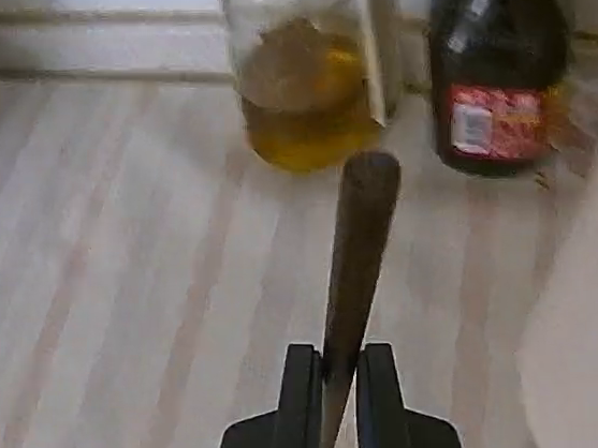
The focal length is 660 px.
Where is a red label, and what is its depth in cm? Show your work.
Position in the image: (497, 123)
Edges: (449, 120), (546, 127)
Span in pixels = √((546 - 449)² + (127 - 120)²) = 97 px
Physical span ≈ 4.9 cm
Distance from the camera = focal length × physical span / span in pixels = 660 × 4.9 / 97 = 33.3 cm
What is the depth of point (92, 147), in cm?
40.4
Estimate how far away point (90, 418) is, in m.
0.301
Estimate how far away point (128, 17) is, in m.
0.411
